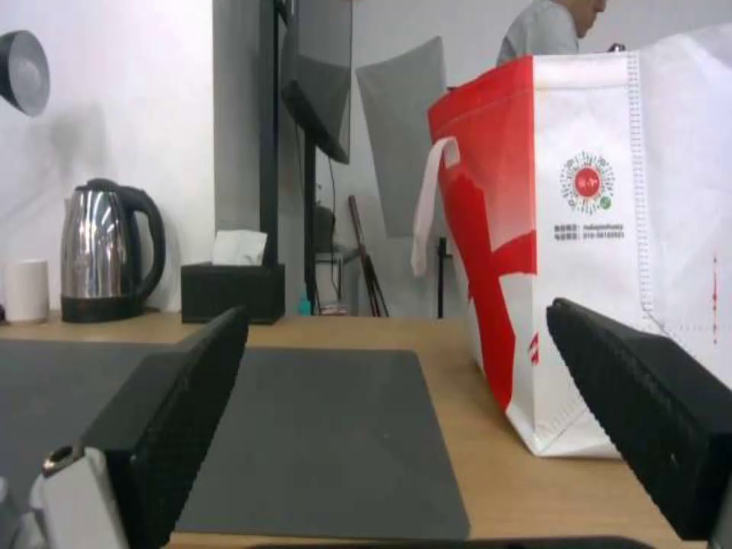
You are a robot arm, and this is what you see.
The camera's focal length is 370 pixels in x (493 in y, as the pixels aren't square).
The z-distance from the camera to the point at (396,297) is 3544mm.
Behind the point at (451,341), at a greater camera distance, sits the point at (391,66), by 998mm.
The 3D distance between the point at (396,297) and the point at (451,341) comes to 2818mm.
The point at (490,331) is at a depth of 380mm.
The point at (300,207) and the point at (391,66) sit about 655mm from each other.
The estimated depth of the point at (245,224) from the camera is 1063mm.
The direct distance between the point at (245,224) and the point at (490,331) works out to 852mm.
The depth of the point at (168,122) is 882mm.
